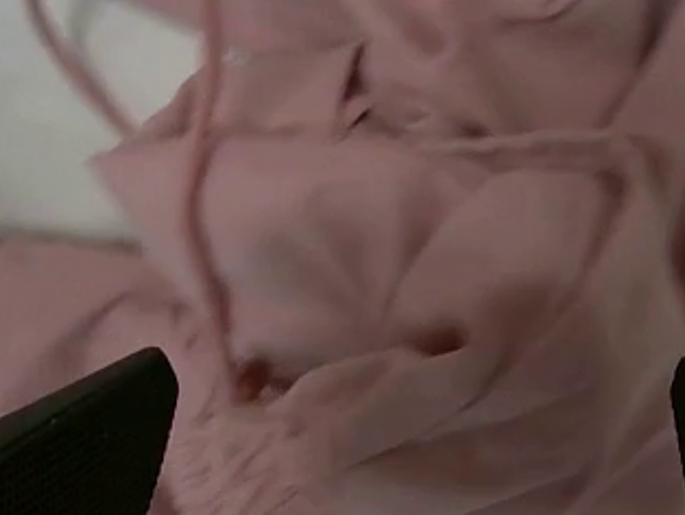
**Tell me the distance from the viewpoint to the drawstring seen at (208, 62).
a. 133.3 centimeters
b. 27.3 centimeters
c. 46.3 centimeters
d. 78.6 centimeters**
b.

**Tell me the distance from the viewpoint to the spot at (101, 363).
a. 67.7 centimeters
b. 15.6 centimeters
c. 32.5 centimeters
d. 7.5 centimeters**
c.

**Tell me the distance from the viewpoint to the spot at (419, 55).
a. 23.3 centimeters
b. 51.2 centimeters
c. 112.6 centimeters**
a.

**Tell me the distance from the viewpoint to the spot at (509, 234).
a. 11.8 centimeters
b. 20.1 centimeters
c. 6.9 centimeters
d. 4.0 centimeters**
b.

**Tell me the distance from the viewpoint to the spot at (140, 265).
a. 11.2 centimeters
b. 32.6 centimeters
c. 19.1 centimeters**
b.

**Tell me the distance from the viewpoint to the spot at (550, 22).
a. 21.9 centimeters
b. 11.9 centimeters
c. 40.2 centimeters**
a.

